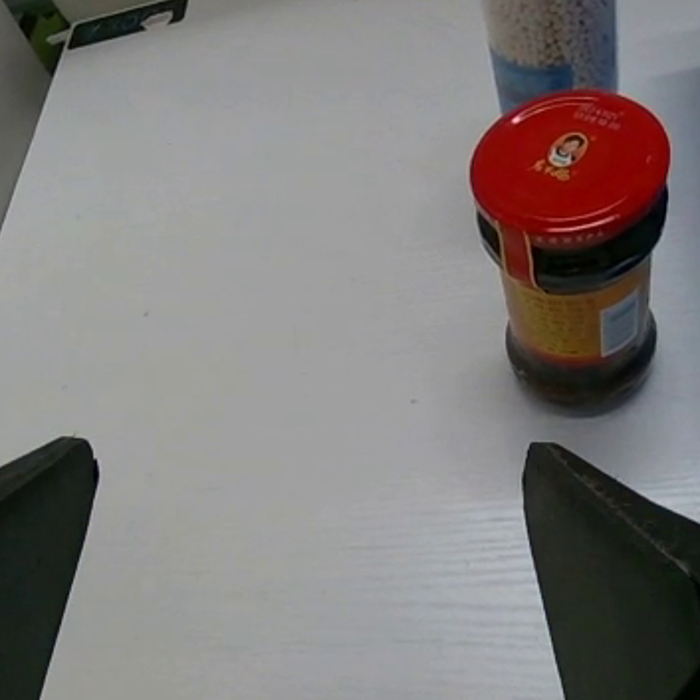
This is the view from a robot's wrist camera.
Query: Find the depth of the red-lidded jar at (570, 175). Give it in cm. Answer in JSON.
Result: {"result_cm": 25.9}
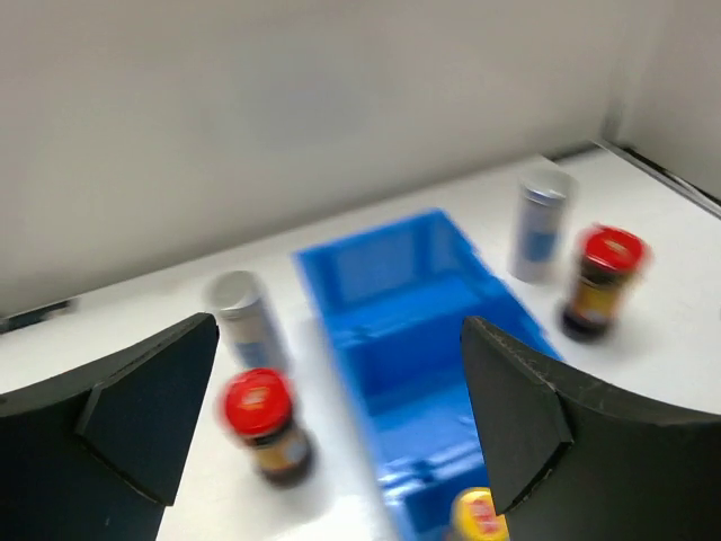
Query: Find the depth of the yellow-capped bottle at (474, 519). Give it in cm. Answer in JSON.
Result: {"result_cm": 25.4}
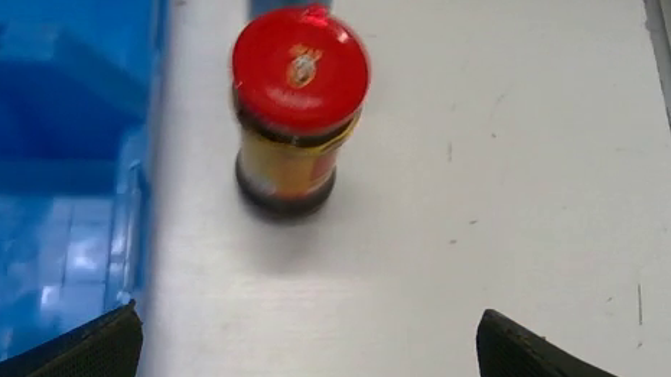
Query: Find the depth of the red-lidded jar at (299, 64). Give it in cm. Answer in JSON.
Result: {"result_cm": 26.2}
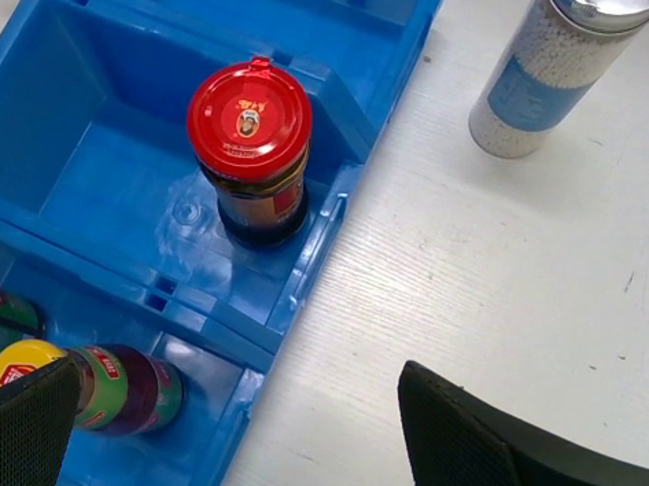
Query: Find the depth of the blue bin at (59, 187). Give it in cm. Answer in JSON.
Result: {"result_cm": 43.1}
